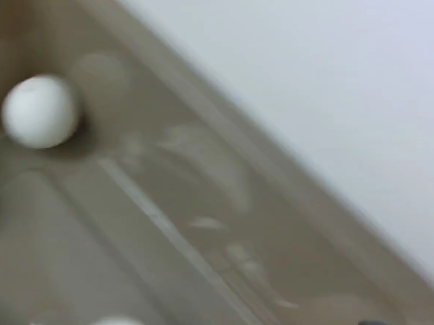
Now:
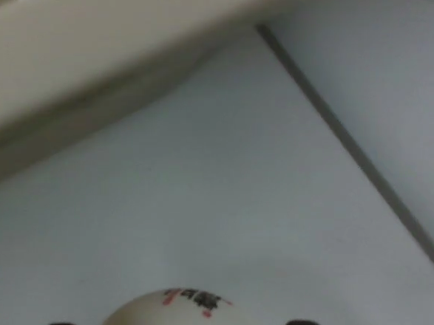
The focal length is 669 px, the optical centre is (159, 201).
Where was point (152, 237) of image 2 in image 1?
out of view
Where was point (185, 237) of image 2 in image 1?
out of view
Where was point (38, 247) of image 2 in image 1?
out of view
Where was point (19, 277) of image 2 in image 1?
out of view
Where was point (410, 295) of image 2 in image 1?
out of view
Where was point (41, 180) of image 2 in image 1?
out of view
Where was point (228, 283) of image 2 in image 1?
out of view
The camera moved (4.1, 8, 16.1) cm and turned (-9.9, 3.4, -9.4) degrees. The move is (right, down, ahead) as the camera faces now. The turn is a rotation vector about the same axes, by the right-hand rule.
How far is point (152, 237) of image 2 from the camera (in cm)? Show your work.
Match in image 1: out of view, so can't triangulate
Estimated depth ≈ 15.6 cm
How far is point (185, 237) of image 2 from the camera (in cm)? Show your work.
Match in image 1: out of view, so can't triangulate
Estimated depth ≈ 15.7 cm
